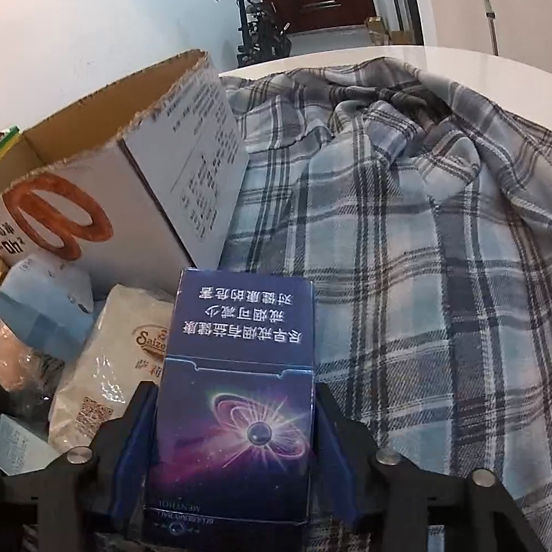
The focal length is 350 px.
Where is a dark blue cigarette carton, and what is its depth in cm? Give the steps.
Location: (235, 411)
Edge pixels: (157, 406), (313, 419)
Apparent span = sqrt((313 - 157)**2 + (419 - 406)**2) = 157 px
Physical span ~ 4.9 cm
Distance from the camera = focal length * physical span / apparent span = 350 * 4.9 / 157 = 10.9 cm
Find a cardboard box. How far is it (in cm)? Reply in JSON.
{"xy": [126, 184], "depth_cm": 12.3}
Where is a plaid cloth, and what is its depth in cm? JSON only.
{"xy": [499, 325], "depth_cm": 10.8}
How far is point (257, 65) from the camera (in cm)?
42.2
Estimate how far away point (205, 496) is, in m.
0.09
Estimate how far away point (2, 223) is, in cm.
16.8
